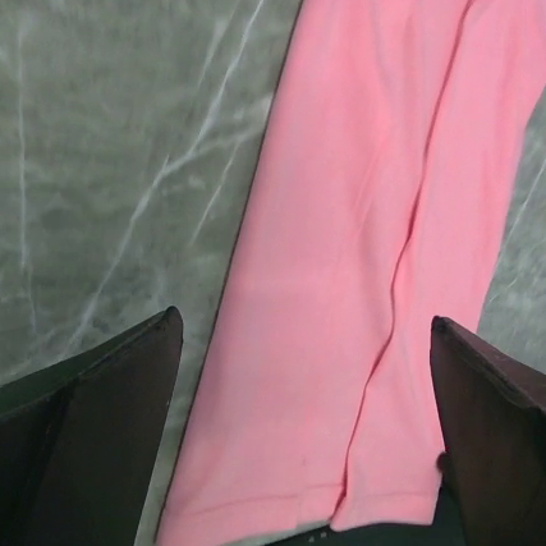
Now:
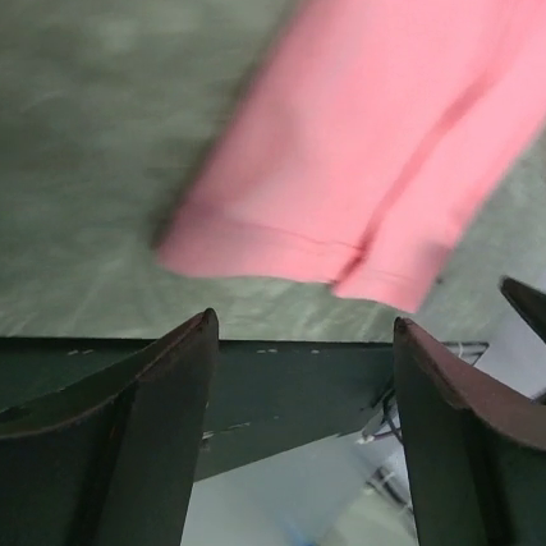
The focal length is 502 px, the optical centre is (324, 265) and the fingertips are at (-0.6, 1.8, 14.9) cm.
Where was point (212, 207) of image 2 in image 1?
[179, 508]
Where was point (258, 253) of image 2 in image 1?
[237, 522]
